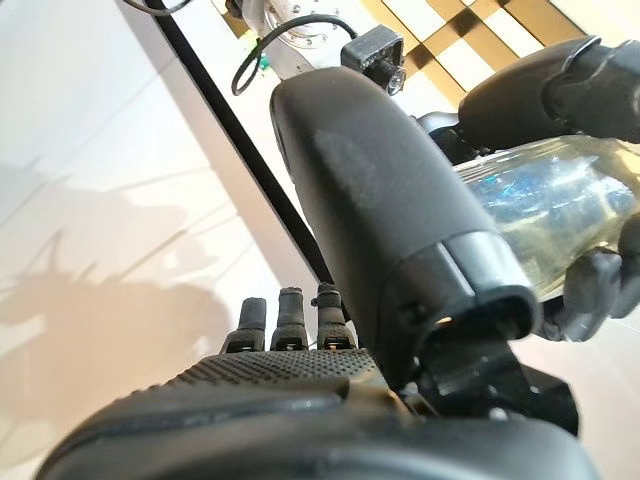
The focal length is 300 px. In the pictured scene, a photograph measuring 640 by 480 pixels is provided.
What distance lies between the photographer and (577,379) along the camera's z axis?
283 millimetres

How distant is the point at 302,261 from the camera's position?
0.35 m

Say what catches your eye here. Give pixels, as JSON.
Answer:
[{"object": "bottle", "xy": [545, 215]}]
